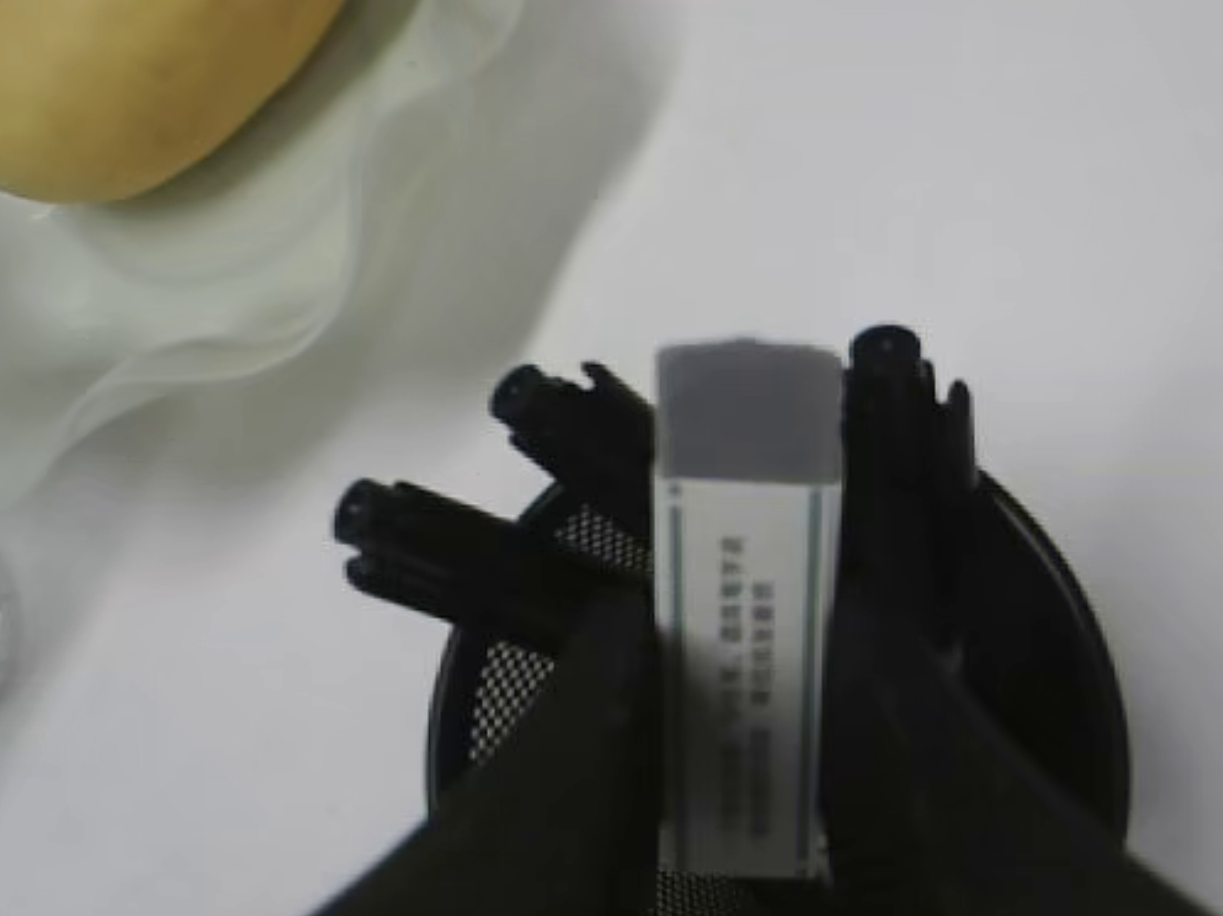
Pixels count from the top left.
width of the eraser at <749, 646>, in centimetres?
about 1.5 centimetres
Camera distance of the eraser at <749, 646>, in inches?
about 4.2 inches
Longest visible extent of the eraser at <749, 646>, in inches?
about 2.0 inches
